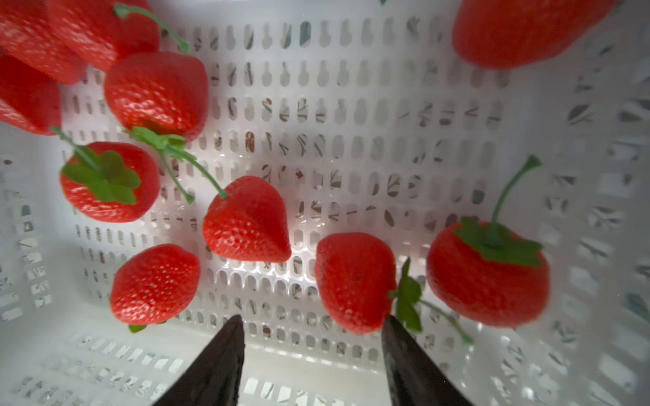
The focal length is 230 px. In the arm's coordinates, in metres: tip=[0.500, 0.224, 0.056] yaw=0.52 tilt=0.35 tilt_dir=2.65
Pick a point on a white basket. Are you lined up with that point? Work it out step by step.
White basket: pixel (411, 136)
Spot straight below the gripper: (329, 281)
Offset right in the picture ≈ 0.038 m
Offset up in the picture ≈ 0.075 m
Picture right, in the arm's axes = (cos(yaw), sin(yaw)) = (cos(0.52), sin(0.52)) = (0.868, 0.497)
Picture up, in the arm's axes = (-sin(yaw), cos(yaw)) = (-0.497, 0.868)
Move = offset right × picture right + offset up × picture up = 0.038 × (0.868, 0.497) + 0.075 × (-0.497, 0.868) = (-0.004, 0.084) m
New position = tip + move = (0.500, 0.224) + (-0.004, 0.084) = (0.496, 0.308) m
Distance to move = √((-0.004)² + 0.084²) = 0.084 m
Lined up (within 0.02 m)? 0.084 ≥ 0.02, so no
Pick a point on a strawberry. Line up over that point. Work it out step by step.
Strawberry: pixel (506, 34)
Spot straight below the gripper: (329, 281)
Offset right in the picture ≈ 0.061 m
Offset up in the picture ≈ 0.102 m
Picture right, in the arm's axes = (cos(yaw), sin(yaw)) = (cos(0.52), sin(0.52)) = (0.868, 0.497)
Picture up, in the arm's axes = (-sin(yaw), cos(yaw)) = (-0.497, 0.868)
Move = offset right × picture right + offset up × picture up = 0.061 × (0.868, 0.497) + 0.102 × (-0.497, 0.868) = (0.002, 0.119) m
New position = tip + move = (0.500, 0.224) + (0.002, 0.119) = (0.502, 0.343) m
Distance to move = √(0.002² + 0.119²) = 0.119 m
Lined up before moving (within 0.02 m)? 0.119 ≥ 0.02, so no
